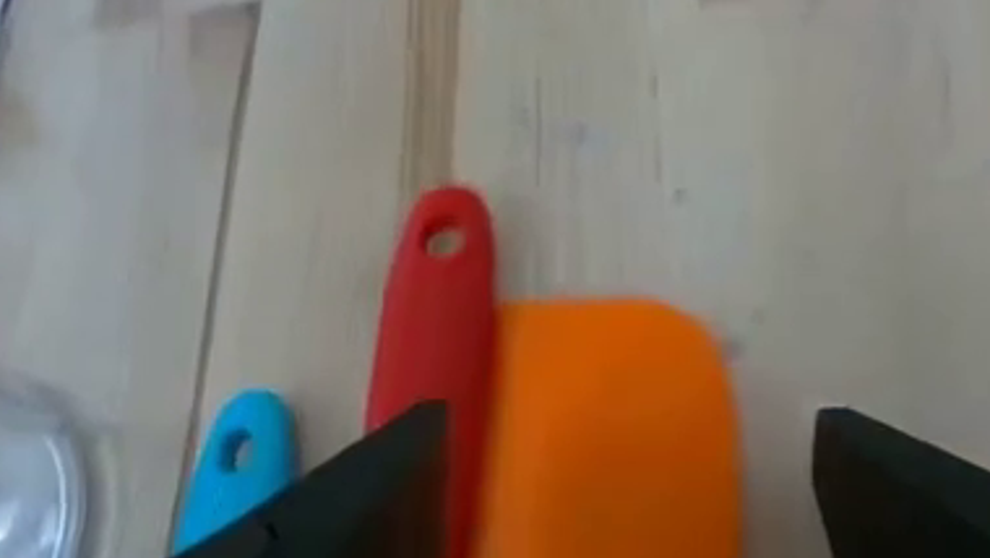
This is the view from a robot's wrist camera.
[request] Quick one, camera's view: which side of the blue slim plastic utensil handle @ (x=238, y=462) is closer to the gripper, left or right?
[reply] Right.
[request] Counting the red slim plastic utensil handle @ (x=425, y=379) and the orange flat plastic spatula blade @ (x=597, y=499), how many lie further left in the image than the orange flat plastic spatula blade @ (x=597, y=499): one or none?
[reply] One.
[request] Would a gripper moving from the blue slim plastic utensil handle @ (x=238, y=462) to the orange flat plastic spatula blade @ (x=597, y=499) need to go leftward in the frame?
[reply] No.
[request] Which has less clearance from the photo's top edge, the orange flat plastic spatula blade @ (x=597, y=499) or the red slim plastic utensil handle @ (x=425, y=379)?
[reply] The red slim plastic utensil handle.
